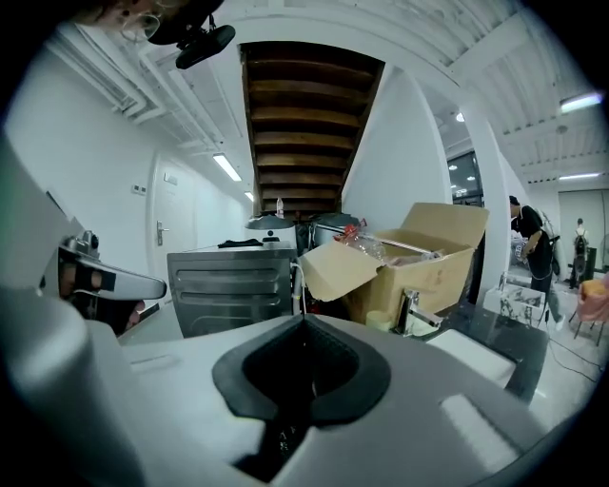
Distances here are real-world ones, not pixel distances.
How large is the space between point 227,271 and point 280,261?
0.644 ft

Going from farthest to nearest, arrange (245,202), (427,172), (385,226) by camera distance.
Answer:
(245,202)
(385,226)
(427,172)

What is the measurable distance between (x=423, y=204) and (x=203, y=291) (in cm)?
140.5

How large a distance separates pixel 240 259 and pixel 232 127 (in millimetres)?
2152

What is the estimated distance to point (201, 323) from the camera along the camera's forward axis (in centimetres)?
47.9

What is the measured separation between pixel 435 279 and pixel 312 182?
1880 millimetres

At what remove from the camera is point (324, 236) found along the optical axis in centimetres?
148.2

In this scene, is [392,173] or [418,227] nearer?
[418,227]

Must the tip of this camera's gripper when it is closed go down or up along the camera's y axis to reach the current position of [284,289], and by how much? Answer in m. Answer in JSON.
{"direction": "down", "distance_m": 0.118}

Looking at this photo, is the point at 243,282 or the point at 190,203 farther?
the point at 190,203

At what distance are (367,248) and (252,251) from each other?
1.857 feet

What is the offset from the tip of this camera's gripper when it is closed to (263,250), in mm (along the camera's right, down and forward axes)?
(-136, -25, 389)

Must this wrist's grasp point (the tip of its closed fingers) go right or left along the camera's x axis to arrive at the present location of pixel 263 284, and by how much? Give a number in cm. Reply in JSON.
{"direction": "left", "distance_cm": 14.0}

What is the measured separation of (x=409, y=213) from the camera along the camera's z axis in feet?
3.142

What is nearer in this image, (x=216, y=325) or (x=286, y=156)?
(x=216, y=325)

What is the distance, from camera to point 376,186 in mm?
1449

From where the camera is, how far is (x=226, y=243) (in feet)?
2.738

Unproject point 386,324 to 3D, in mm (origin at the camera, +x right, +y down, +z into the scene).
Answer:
(245, 244, 360)

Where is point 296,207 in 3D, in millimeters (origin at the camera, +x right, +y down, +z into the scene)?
(-128, -597, 2422)

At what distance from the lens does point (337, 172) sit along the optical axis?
6.495 feet

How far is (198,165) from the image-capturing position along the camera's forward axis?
88.01 inches

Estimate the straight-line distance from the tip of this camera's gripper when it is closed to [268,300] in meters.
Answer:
0.446

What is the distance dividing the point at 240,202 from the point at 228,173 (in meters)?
2.205

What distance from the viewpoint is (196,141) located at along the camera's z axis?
1594mm

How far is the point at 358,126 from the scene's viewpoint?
4.291ft

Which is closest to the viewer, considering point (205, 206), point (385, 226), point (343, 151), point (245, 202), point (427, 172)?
point (427, 172)

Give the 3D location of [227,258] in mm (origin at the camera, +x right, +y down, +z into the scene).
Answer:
(-271, 56, 480)
